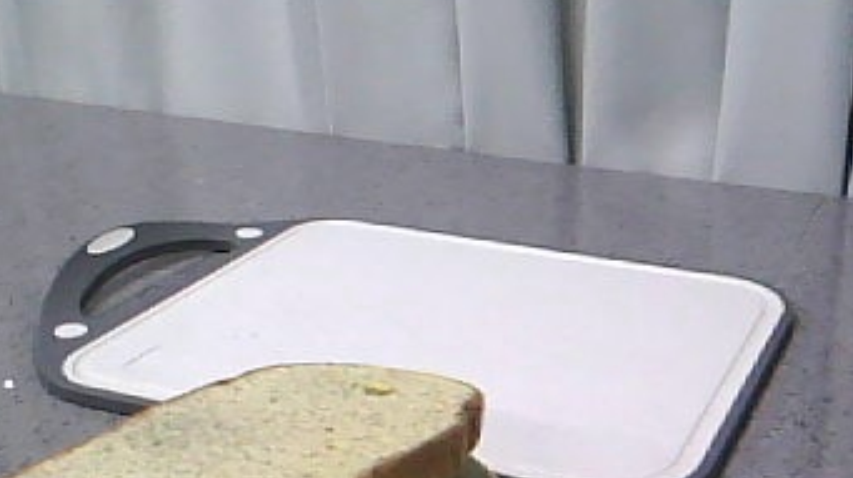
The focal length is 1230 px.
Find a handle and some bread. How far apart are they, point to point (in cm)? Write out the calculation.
Handle: pixel (73, 319), depth ≈ 61.9 cm
Bread: pixel (268, 474), depth ≈ 36.4 cm
Difference across the image ≈ 15.8 cm
Depth difference = 61.9 − 36.4 = 25.5 cm
Total distance = √(difference across the image² + depth difference²) = √(15.8² + 25.5²) = 30.0 cm
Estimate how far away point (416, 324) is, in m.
0.62
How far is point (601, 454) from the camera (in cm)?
50.1
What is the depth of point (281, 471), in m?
0.37
